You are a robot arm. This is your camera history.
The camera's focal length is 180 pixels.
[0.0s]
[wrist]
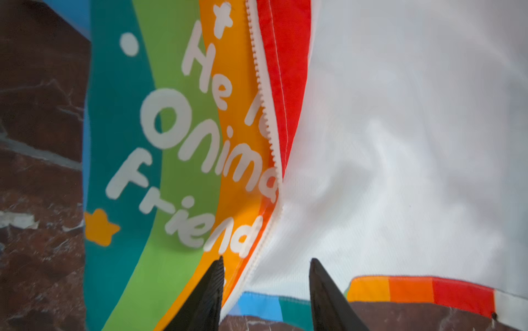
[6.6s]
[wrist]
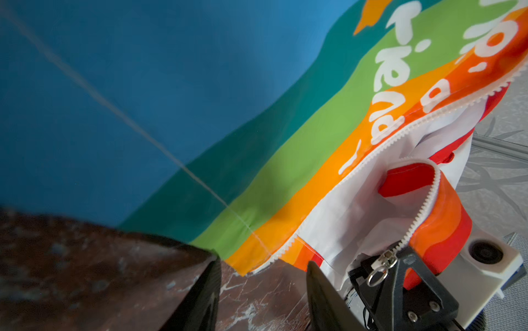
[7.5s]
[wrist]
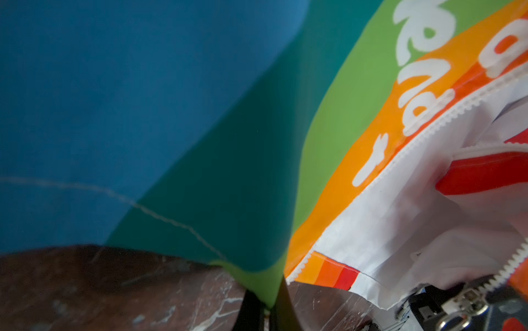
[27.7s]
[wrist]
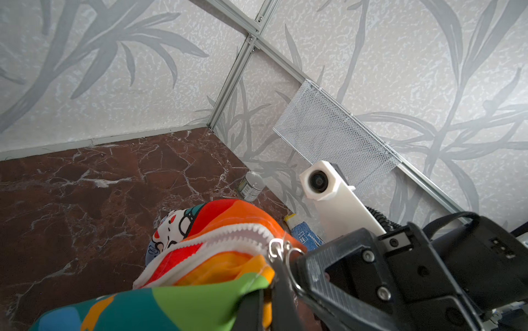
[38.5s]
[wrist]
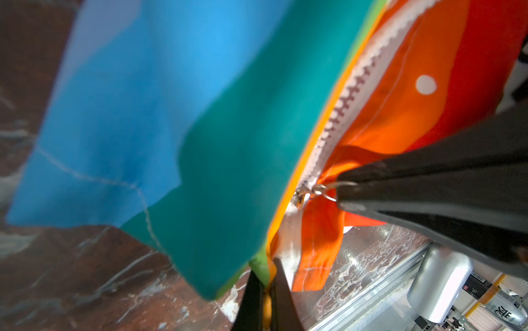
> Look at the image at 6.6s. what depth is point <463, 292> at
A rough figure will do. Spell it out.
one hundred seventy-seven millimetres
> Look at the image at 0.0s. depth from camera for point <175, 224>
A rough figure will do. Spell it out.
one hundred thirteen millimetres
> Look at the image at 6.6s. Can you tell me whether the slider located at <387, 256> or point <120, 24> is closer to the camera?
point <120, 24>
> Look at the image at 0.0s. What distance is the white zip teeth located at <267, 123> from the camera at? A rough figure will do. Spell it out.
one hundred fourteen millimetres
